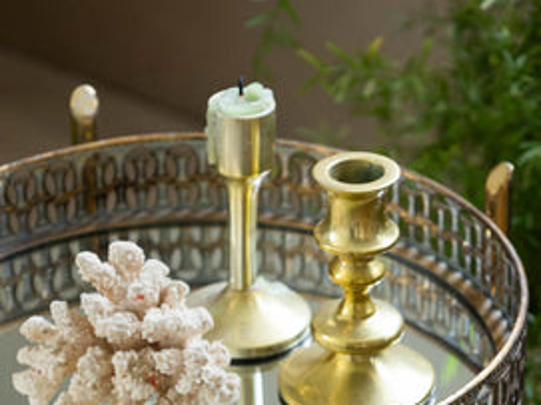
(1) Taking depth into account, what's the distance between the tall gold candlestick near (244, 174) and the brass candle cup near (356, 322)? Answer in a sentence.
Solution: The distance separating the tall gold candlestick near (244, 174) and the brass candle cup near (356, 322) is roughly 0.1 metres.
